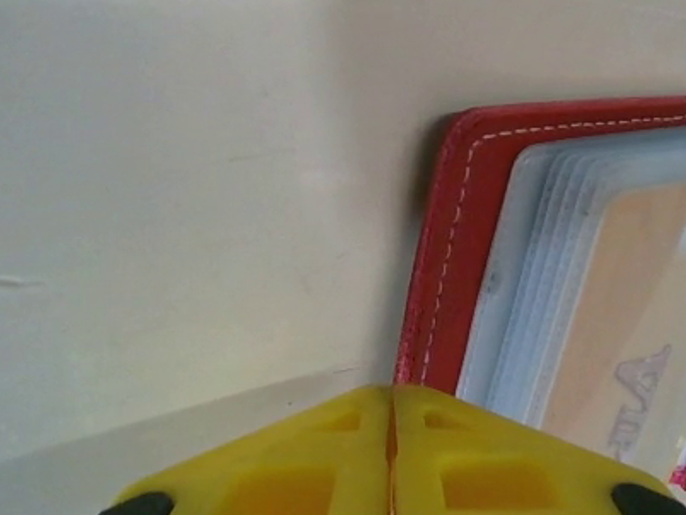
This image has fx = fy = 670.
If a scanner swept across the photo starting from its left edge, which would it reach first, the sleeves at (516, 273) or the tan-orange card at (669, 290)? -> the sleeves
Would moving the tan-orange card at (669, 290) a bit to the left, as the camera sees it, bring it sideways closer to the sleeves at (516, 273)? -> yes
